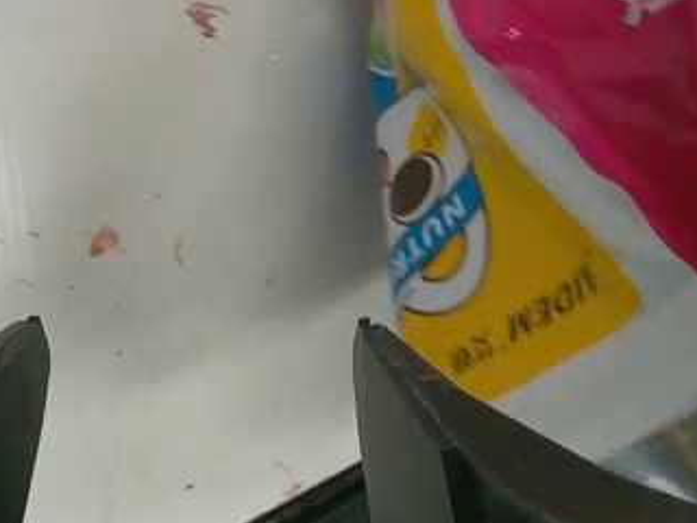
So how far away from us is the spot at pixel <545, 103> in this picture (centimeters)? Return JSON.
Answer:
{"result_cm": 24.6}
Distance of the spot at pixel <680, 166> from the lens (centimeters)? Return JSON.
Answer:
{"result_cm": 22.7}
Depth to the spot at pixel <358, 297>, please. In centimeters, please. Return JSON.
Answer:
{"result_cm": 41.5}
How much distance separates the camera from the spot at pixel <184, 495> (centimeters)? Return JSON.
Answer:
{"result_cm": 37.2}
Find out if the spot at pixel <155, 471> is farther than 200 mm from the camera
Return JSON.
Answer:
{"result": true}
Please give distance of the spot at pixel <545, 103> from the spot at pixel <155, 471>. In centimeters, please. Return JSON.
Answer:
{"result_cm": 22.1}
